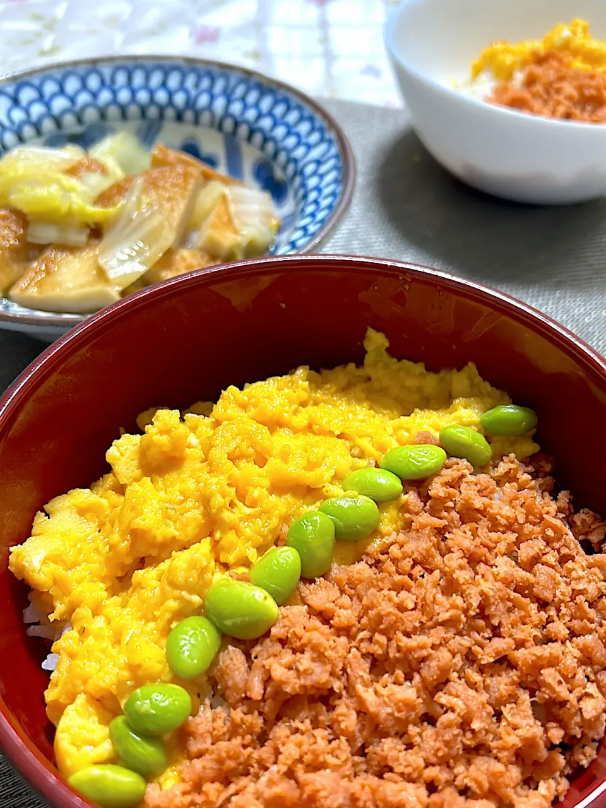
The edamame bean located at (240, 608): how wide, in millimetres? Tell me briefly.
Just about 11 millimetres.

